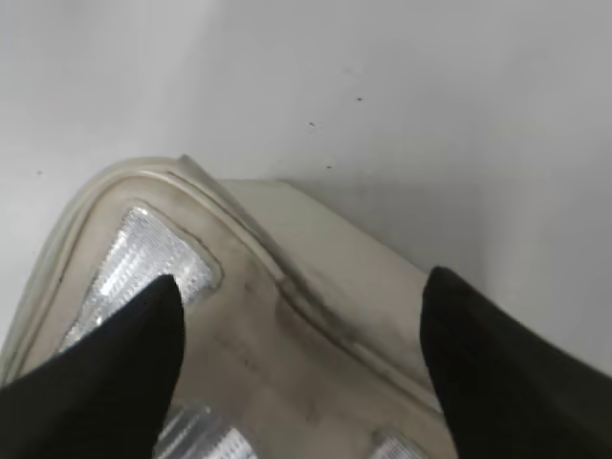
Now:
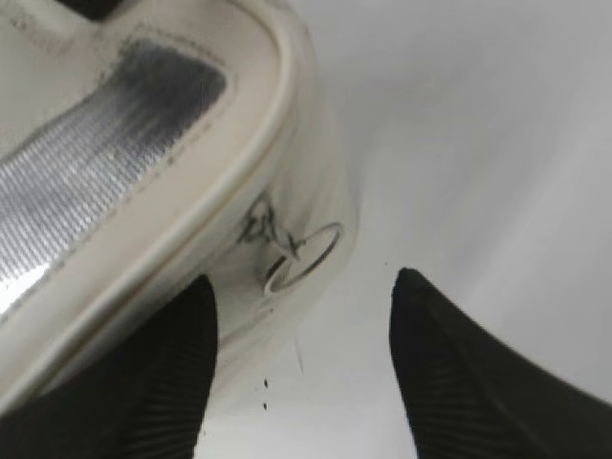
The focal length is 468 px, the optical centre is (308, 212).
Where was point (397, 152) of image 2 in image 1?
[544, 310]
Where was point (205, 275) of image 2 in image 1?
on the gripper
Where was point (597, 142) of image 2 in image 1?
out of view
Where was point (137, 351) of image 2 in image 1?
on the gripper
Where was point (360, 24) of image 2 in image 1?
[507, 164]
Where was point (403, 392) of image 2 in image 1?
on the gripper
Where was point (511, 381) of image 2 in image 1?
on the gripper
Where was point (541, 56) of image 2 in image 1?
out of view
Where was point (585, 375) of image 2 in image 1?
out of view
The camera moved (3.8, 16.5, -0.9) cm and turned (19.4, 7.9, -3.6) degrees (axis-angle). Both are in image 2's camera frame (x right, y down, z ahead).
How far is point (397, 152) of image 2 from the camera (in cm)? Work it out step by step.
Match in image 1: (544, 310)
Lens distortion: small
With the camera's turn undone = (544, 310) rotated by (-19.4, -7.9, 3.6) degrees = (482, 498)
Parallax in y = 498 - 152 = 346 px
Pixels from centre = 498 - 212 = 286 px
Depth = (focal length · move down - pixels from centre · move ahead) / parallax = (468 · 16.5 - 286 · (-0.9)) / 346 = (7722 - (-257.4)) / 346 = 7979.4 / 346 = 23.1 cm
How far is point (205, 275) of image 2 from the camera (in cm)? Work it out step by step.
Match in image 1: it moves with the camera, so can't triangulate
Depth by eye ≈ 11.5 cm
